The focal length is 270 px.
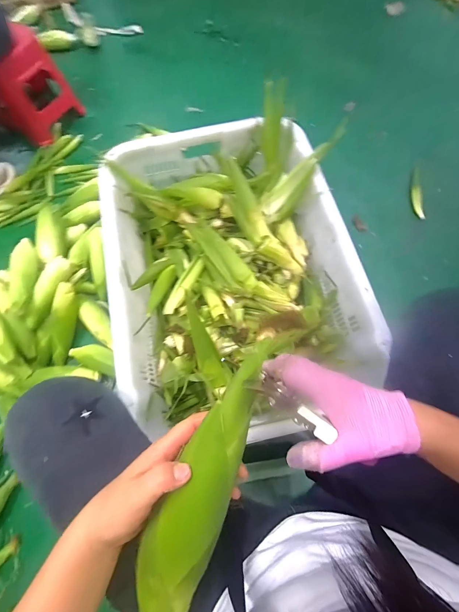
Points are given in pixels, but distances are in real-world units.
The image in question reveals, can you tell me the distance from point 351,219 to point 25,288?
1070 mm

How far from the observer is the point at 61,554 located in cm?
24.4

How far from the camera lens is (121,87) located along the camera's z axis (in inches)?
50.72

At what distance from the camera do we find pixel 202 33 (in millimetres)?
1343

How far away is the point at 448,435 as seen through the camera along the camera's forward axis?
0.243m

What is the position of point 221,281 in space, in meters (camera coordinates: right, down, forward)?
(-0.018, -0.056, 0.618)

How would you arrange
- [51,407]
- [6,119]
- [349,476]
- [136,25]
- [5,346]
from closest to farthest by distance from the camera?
[51,407], [349,476], [5,346], [6,119], [136,25]

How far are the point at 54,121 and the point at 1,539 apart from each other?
55.18 inches

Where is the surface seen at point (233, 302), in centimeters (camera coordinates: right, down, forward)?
(1.0, -0.8, 61.1)

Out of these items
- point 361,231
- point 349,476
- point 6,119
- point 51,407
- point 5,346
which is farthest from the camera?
point 6,119

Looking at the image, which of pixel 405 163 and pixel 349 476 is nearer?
pixel 349 476

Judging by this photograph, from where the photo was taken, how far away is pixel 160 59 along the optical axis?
1.329 meters

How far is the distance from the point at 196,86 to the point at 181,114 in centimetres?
18.4

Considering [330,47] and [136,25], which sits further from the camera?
[330,47]

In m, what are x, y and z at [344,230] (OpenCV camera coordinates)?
(0.231, -0.151, 0.540)

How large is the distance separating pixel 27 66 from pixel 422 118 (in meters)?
1.500

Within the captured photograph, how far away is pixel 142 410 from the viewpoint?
47.8cm

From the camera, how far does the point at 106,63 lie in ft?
4.337

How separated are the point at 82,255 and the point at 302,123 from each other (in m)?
1.189

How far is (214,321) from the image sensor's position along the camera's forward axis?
1.946 feet

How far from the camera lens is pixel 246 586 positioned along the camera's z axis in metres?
0.301

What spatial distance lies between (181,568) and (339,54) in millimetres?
2151

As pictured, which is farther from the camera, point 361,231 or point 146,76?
point 146,76
